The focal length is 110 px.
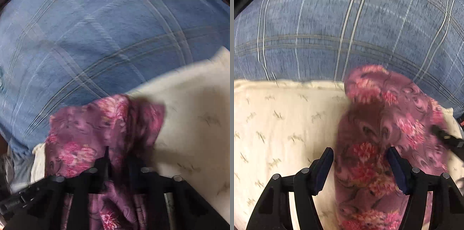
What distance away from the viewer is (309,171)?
0.07 meters

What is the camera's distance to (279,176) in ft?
0.21

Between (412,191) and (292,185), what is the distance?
0.277ft

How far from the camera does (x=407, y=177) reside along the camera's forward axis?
0.06 meters

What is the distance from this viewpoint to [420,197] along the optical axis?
0.126 feet

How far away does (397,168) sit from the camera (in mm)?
78

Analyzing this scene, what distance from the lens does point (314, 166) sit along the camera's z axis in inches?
3.16

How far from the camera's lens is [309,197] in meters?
0.05

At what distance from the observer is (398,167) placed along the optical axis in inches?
3.01

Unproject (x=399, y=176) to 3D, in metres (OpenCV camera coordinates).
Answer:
(0.039, 0.049, 0.070)

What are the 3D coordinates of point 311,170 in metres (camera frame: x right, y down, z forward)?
(-0.031, 0.043, 0.074)

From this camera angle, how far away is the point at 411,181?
2.23 inches

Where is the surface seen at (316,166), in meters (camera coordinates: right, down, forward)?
(-0.027, 0.042, 0.081)
